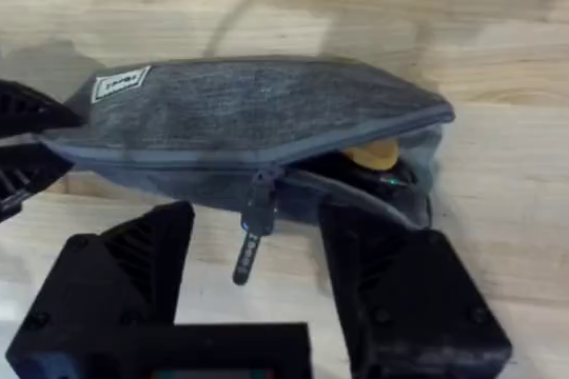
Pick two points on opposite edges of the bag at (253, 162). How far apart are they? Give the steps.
Physical size ≈ 18.7 cm
Opposite edges: (94, 170), (432, 155)
Size in pixels = sqrt((432 - 94)^2 + (170 - 155)^2) = 338 px
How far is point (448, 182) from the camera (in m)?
0.253
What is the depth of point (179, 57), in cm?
25.8
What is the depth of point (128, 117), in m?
0.205
